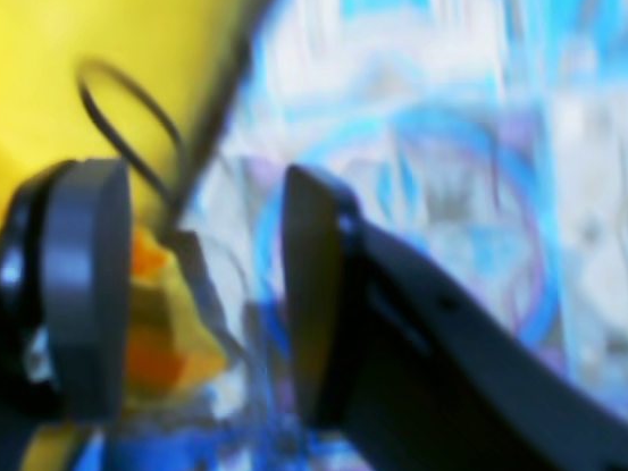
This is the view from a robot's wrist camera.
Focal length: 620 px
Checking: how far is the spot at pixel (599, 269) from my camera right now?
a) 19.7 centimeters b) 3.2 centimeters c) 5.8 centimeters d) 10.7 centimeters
a)
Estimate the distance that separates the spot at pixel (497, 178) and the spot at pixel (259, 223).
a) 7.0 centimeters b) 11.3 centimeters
a)
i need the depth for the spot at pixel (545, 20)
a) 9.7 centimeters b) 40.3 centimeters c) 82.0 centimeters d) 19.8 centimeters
d)
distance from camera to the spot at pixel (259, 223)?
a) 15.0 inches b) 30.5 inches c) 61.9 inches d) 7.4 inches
d)
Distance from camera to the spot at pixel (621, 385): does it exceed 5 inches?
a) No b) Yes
b)
